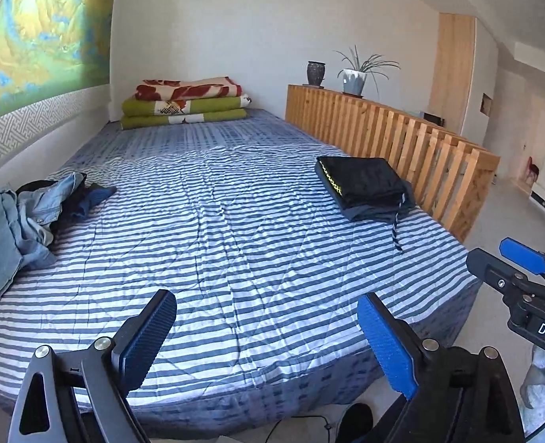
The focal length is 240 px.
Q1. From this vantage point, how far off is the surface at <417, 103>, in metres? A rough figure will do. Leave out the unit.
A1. 2.39

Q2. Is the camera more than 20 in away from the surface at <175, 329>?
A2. nope

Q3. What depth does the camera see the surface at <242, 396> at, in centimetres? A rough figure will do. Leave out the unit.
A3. 26

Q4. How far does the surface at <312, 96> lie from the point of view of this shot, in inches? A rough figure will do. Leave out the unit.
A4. 50

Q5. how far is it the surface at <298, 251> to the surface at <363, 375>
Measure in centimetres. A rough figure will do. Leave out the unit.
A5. 28

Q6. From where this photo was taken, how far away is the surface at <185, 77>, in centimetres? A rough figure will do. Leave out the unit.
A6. 161

